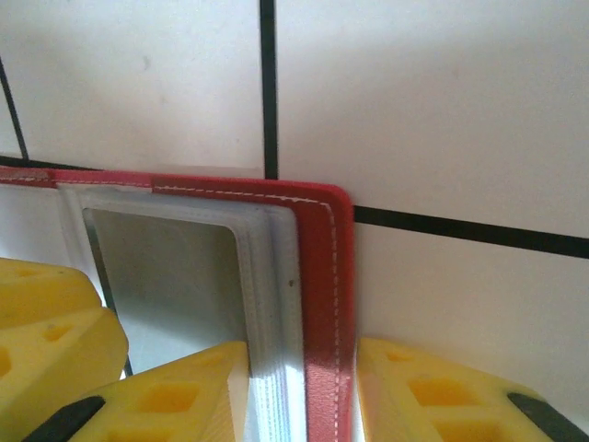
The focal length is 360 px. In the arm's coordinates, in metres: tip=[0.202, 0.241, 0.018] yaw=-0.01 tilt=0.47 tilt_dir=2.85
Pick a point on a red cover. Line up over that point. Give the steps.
Red cover: at (322, 207)
Going straight down, the gripper lands at: (302, 358)
Error right in the picture ≈ 0.004 m
Error up in the picture ≈ 0.040 m
Picture right, in the arm's axes = (cos(yaw), sin(yaw)) = (cos(-0.01), sin(-0.01)) = (1.000, -0.010)
Picture up, in the arm's axes = (-sin(yaw), cos(yaw)) = (0.010, 1.000)
Move = error right × picture right + error up × picture up = 0.004 × (1.000, -0.010) + 0.040 × (0.010, 1.000) = (0.004, 0.040) m
Goal = tip + move = (0.202, 0.241) + (0.004, 0.040) = (0.206, 0.281) m
Distance to move = √(0.004² + 0.040²) = 0.040 m
Lined up before moving (within 0.02 m)? 0.040 ≥ 0.02, so no
